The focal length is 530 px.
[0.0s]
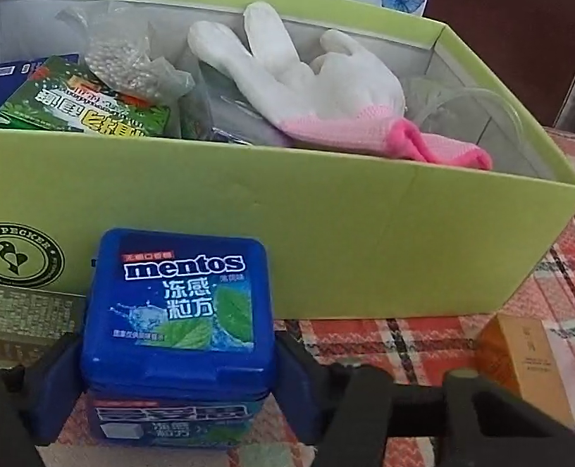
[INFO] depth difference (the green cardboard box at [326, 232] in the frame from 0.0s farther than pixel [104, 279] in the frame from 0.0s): 0.046 m
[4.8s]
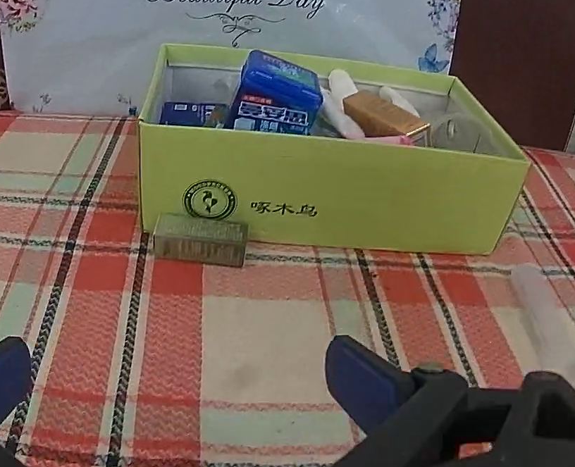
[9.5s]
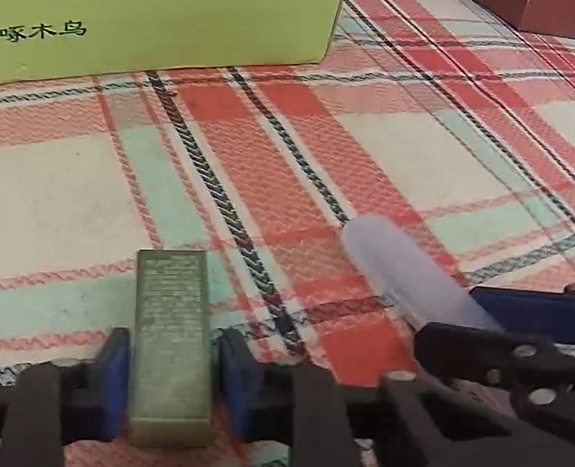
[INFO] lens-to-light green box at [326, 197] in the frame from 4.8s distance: 0.346 m
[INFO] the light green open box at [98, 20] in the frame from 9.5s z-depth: 0.240 m
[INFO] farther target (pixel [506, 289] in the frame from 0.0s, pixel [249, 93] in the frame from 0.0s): Pixel [506, 289] in the frame from 0.0s
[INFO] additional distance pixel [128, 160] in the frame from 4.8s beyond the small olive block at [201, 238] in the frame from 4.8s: 0.100 m
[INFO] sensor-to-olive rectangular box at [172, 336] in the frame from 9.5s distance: 0.136 m
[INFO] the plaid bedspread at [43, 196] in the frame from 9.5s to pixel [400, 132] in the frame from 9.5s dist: 0.198 m
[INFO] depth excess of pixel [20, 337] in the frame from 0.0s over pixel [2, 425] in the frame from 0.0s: 0.085 m
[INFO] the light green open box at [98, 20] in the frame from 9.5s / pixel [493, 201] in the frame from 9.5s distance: 0.230 m
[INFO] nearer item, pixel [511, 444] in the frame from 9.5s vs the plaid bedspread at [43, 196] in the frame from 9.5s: Pixel [511, 444] in the frame from 9.5s
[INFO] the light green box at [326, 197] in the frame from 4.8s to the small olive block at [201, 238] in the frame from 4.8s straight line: 0.087 m
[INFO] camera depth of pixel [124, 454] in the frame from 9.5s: 0.132 m
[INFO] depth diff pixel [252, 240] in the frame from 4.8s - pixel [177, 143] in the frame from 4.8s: 0.054 m
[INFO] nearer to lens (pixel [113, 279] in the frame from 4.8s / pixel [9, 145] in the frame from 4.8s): Pixel [113, 279] in the frame from 4.8s
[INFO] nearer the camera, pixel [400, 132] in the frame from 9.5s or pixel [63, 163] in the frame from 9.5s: Pixel [63, 163] in the frame from 9.5s
